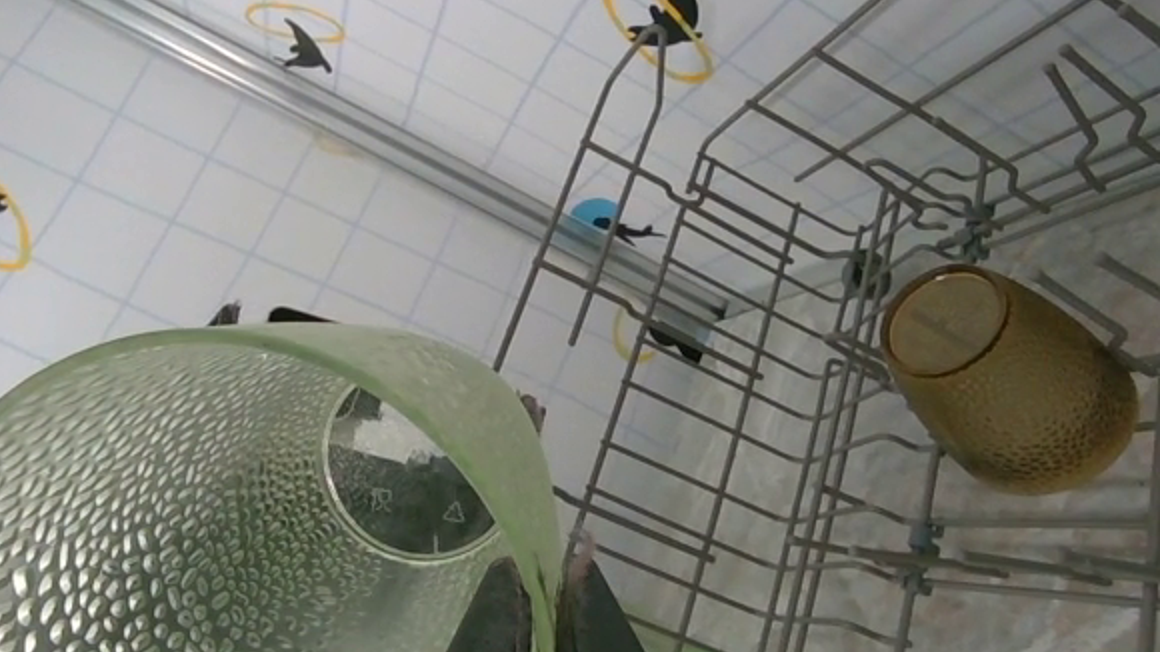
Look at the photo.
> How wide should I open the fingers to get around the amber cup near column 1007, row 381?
Roughly 6.7 centimeters
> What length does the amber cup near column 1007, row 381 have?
Roughly 9.8 centimeters
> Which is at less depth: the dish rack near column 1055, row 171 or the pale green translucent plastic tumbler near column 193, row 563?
The pale green translucent plastic tumbler
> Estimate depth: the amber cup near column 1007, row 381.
Roughly 27.5 centimeters
